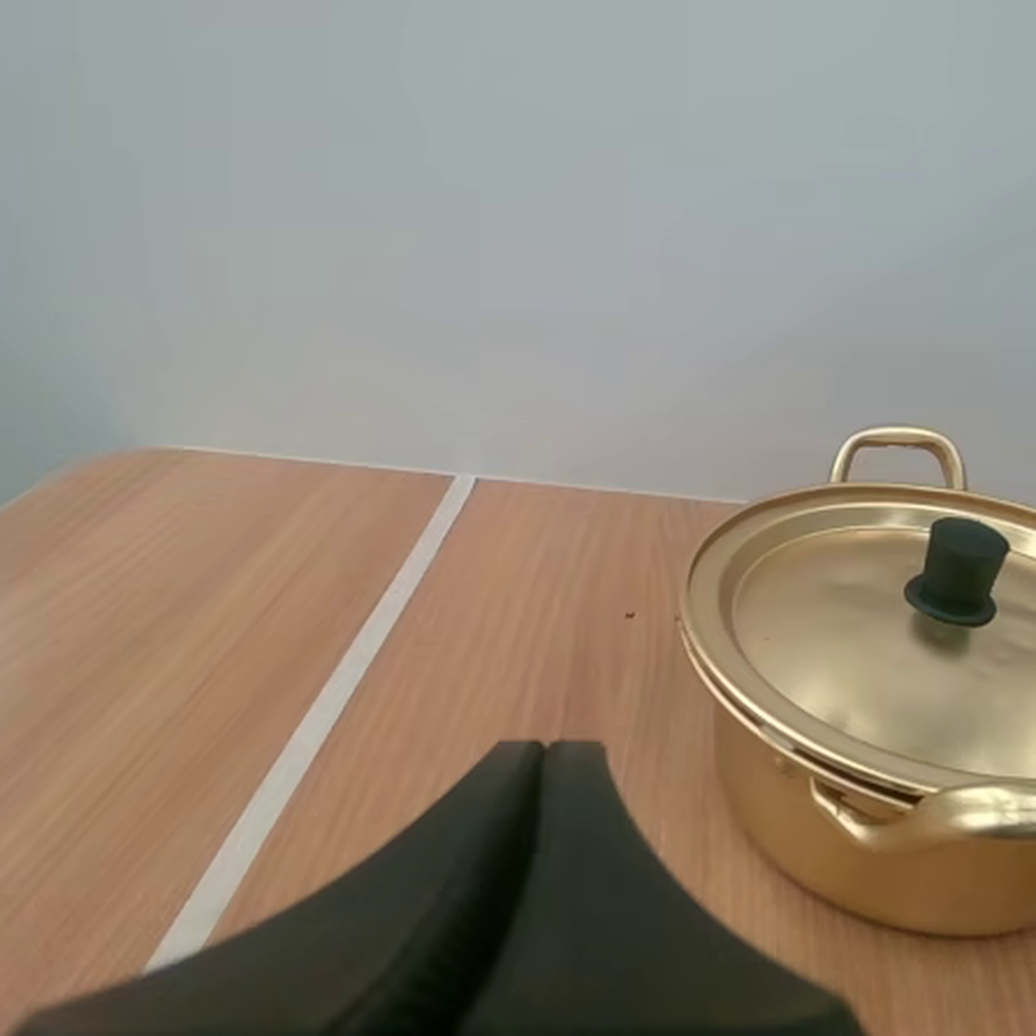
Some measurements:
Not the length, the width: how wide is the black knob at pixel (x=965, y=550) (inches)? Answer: roughly 0.8 inches
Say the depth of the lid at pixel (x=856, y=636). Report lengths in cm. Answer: roughly 26.6 centimeters
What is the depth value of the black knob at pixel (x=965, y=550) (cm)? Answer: roughly 26.2 centimeters
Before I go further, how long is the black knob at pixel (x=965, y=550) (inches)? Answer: roughly 1.2 inches
